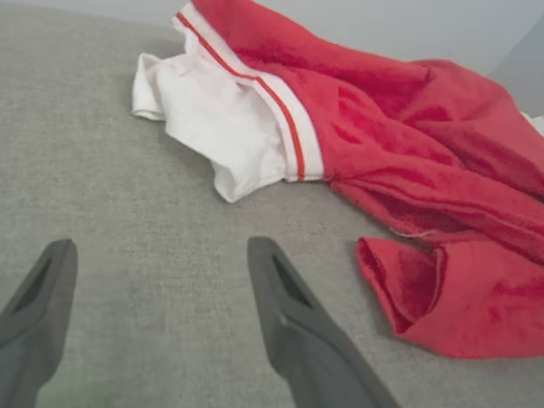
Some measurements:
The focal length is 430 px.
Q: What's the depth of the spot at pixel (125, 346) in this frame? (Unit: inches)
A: ~6.3 inches.
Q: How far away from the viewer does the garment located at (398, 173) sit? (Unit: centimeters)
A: ~25.5 centimeters.
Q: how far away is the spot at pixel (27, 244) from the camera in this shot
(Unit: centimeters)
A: ~16.6 centimeters.
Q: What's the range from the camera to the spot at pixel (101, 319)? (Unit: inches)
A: ~6.4 inches.
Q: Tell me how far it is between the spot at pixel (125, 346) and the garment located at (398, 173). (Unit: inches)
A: ~6.7 inches.
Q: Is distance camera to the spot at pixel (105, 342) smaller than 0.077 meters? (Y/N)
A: N.
